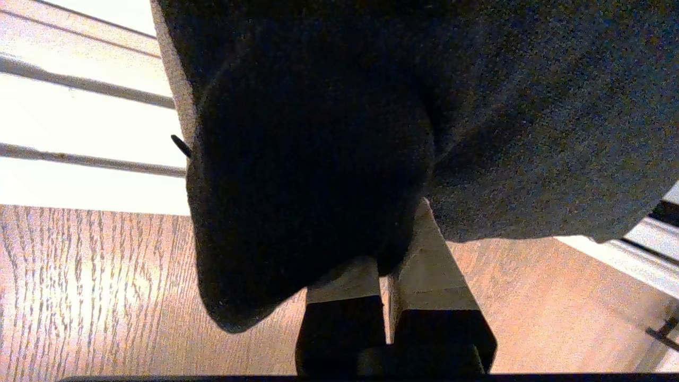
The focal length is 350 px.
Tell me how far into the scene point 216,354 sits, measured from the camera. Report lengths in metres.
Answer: I'd estimate 0.392 m.
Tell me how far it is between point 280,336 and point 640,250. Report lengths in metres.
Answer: About 0.425 m, straight-line.
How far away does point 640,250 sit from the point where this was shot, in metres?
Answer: Around 0.371 m.
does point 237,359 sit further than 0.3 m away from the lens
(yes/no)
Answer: yes
